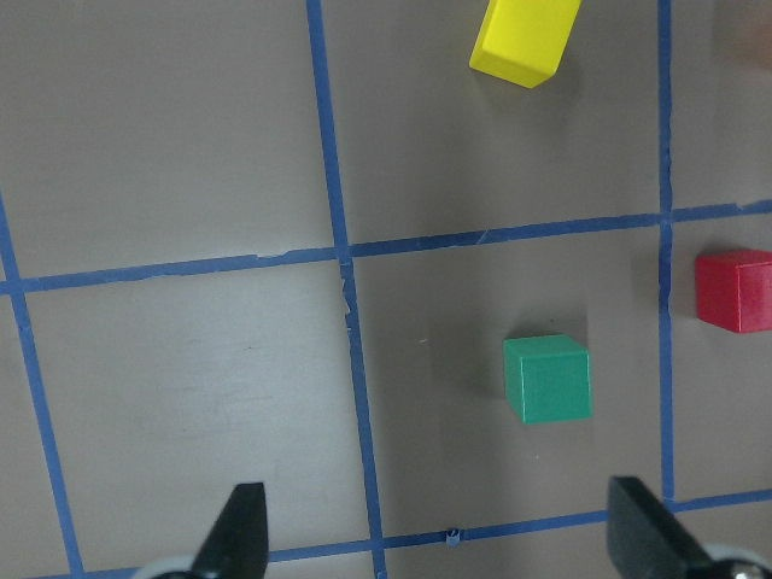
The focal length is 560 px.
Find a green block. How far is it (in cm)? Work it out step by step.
Location: (545, 367)
Opposite edges: (545, 337), (550, 421)
Apparent span = √((550 - 545)² + (421 - 337)²) = 84 px
Physical span ≈ 6.1 cm
Distance = focal length × physical span / apparent span = 560 × 6.1 / 84 = 40.7 cm
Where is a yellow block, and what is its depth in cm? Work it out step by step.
Location: (524, 33)
Opposite edges: (483, 19), (563, 47)
Apparent span = √((563 - 483)² + (47 - 19)²) = 85 px
Physical span ≈ 5.2 cm
Distance = focal length × physical span / apparent span = 560 × 5.2 / 85 = 34.3 cm
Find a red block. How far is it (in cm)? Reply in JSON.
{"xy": [732, 278], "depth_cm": 38.2}
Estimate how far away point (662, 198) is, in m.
0.415
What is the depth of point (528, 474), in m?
0.447
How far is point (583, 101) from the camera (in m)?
0.400
